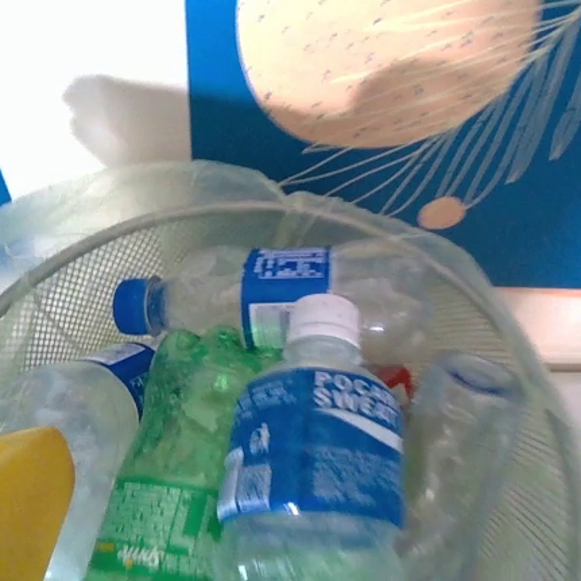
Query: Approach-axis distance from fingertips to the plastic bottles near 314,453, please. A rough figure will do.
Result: About 5 cm.
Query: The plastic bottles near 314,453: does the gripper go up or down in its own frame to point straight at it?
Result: Down.
